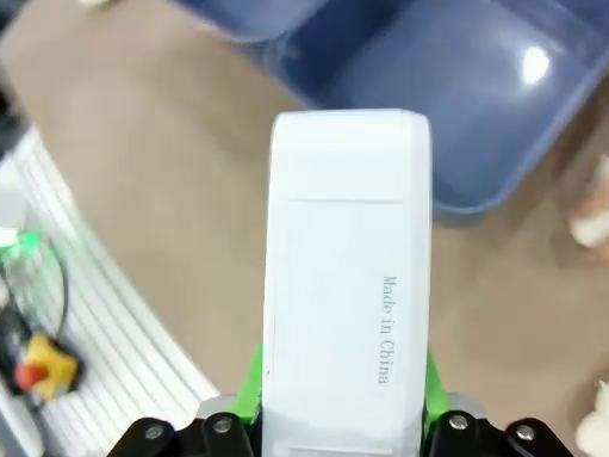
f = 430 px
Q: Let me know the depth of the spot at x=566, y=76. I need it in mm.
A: 341
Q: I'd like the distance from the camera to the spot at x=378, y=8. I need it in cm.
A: 37.0
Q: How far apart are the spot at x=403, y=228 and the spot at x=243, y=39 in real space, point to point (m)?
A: 0.273
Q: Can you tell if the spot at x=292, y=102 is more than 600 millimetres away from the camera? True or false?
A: false
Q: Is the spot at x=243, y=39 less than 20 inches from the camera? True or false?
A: true
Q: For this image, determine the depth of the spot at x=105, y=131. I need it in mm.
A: 490
